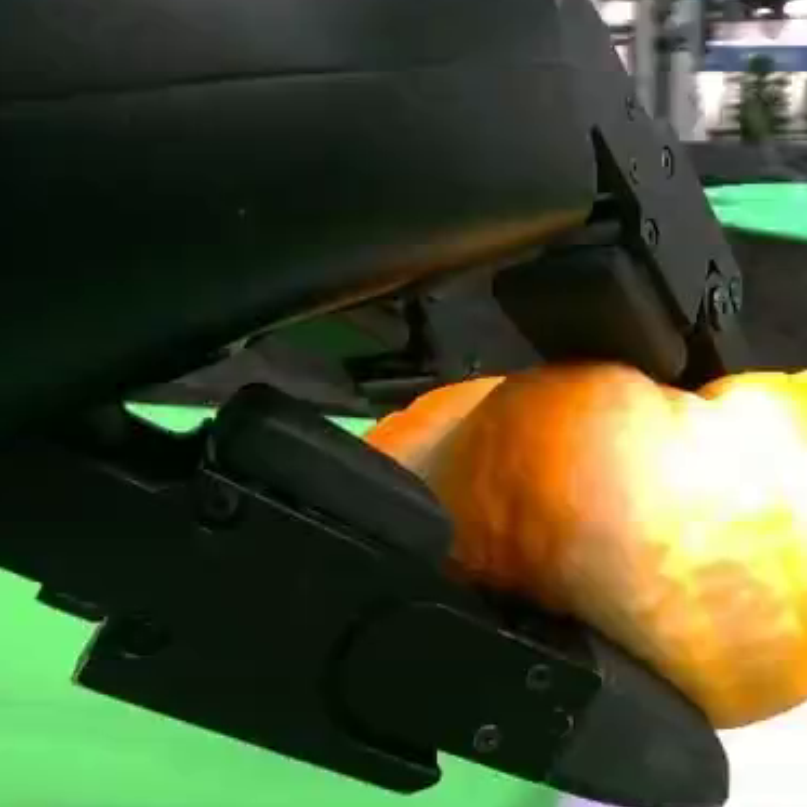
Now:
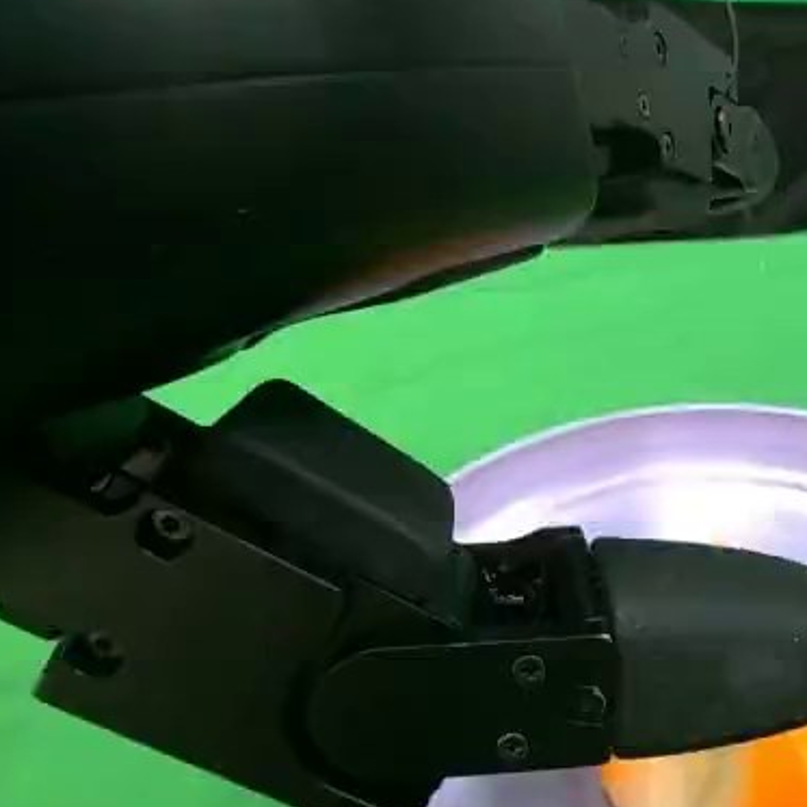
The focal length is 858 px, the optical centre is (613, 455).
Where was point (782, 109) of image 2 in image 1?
out of view
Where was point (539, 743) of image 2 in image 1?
on the gripper
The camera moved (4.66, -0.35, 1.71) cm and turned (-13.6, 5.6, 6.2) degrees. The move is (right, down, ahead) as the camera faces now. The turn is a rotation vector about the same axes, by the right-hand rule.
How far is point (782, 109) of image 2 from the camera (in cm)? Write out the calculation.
In image 1: out of view, so can't triangulate
Estimated depth ≈ 82.1 cm
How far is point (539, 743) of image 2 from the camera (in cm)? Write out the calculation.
In image 1: it moves with the camera, so can't triangulate
Estimated depth ≈ 9.2 cm
